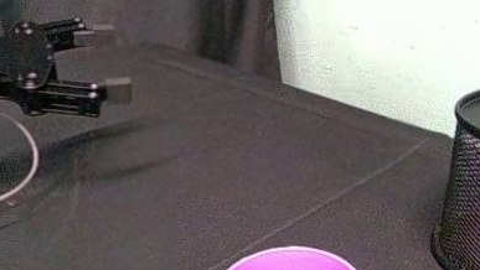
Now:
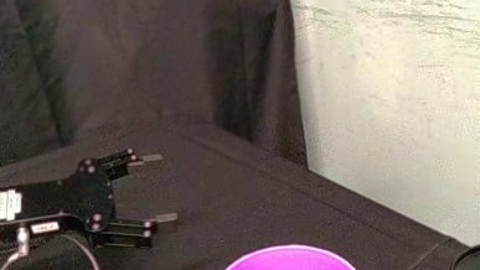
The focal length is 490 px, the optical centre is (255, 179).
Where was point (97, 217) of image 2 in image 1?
[32, 75]
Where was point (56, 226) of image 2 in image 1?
out of view
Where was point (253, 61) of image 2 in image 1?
out of view
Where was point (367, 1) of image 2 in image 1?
out of view
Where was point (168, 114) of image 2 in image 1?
[133, 43]
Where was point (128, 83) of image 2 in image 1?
[89, 4]
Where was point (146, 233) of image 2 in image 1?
[93, 94]
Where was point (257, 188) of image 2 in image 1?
[228, 99]
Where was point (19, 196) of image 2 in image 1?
out of view
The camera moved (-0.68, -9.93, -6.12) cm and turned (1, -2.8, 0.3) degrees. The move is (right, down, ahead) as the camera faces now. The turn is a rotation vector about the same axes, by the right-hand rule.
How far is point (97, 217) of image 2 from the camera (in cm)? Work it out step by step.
Match in image 1: (32, 75)
Lens distortion: small
Without the rotation = (32, 75) rotated by (-1, 2.8, -0.3) degrees = (61, 87)
Parallax in y = 87 − 217 = -130 px
Pixels from centre = 87 − 179 = -92 px
Depth = (focal length × move down − pixels from centre × move ahead) ÷ parallax = (490 × (-9.93) − (-92) × (-6.12)) ÷ (-130) = (-4865.7 − 563.04) ÷ (-130) = -5428.74 ÷ (-130) = 41.8 cm
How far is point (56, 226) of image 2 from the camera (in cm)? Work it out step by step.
Match in image 1: out of view, so can't triangulate
Depth ≈ 41.8 cm
